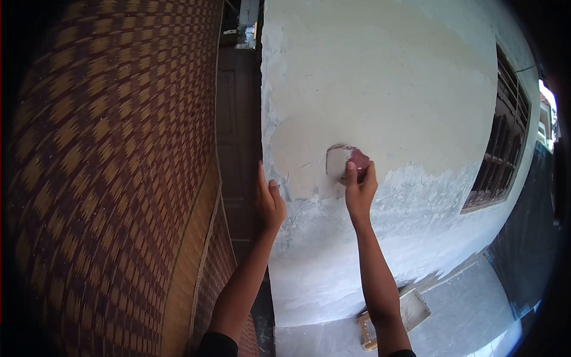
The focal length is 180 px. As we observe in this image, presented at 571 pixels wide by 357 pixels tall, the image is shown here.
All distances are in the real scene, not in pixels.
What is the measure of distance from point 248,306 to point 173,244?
0.21 meters

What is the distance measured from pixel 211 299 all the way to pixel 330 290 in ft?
2.10

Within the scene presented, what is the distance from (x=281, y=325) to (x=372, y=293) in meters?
1.25

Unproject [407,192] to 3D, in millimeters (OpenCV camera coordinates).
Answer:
(381, 41, 479)

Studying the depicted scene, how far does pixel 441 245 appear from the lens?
0.70m

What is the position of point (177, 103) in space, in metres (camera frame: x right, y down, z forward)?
(-0.150, -0.104, 0.205)

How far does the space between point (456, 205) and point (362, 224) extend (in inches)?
25.90

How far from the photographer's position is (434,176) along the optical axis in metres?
0.46

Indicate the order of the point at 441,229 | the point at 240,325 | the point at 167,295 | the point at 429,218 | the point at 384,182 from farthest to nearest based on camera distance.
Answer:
the point at 441,229
the point at 429,218
the point at 384,182
the point at 240,325
the point at 167,295

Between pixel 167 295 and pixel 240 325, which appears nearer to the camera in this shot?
pixel 167 295

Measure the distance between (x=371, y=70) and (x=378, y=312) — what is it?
0.52m

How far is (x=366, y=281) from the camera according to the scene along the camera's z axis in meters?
0.32

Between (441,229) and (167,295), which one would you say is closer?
(167,295)

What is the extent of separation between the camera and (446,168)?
446 mm

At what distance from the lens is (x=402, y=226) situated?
0.57 metres

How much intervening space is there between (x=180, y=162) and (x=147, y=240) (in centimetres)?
13.8

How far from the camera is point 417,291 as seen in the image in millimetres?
841

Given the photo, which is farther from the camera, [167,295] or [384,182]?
[384,182]

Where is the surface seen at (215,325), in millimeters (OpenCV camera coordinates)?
(-139, 288, 252)

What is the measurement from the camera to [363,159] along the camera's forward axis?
0.36m

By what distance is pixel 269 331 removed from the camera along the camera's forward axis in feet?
3.66

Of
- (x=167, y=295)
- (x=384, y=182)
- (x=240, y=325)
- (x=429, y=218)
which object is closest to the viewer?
(x=167, y=295)

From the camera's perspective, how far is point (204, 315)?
1.016ft
